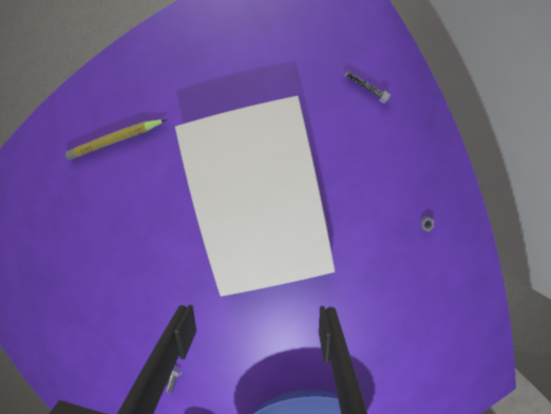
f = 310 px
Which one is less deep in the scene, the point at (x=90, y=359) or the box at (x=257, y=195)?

box at (x=257, y=195)

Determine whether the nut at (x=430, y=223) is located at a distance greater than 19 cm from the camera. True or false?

true

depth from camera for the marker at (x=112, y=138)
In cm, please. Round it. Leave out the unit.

32

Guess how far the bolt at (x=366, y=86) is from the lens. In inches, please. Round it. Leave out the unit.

12

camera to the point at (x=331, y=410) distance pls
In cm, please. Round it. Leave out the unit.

39

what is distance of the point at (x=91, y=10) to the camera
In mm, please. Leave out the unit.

1051

